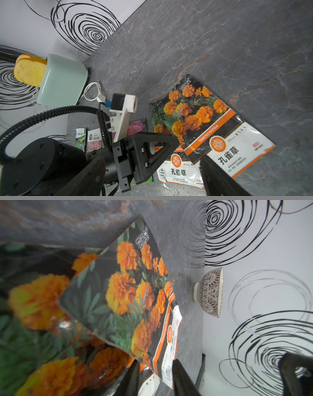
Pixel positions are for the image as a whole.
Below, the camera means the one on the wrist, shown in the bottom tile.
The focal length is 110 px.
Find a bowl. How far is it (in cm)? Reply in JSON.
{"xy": [211, 292], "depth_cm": 23.1}
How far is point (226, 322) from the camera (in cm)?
42.6
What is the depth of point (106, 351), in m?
0.085
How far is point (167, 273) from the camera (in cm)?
15.8
